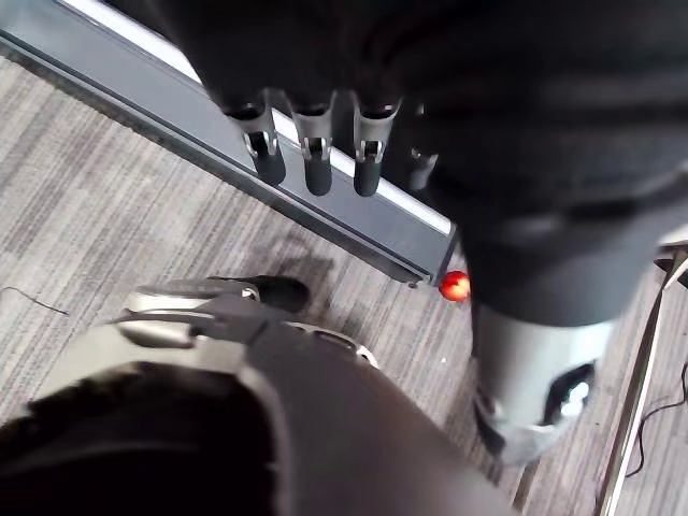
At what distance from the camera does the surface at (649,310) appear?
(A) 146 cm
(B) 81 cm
B

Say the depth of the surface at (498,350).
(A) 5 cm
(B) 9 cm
B

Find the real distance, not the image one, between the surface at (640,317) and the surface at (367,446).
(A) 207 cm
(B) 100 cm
B

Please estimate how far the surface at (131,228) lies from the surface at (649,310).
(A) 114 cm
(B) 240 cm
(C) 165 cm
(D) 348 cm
A

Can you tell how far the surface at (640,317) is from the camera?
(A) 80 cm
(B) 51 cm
A

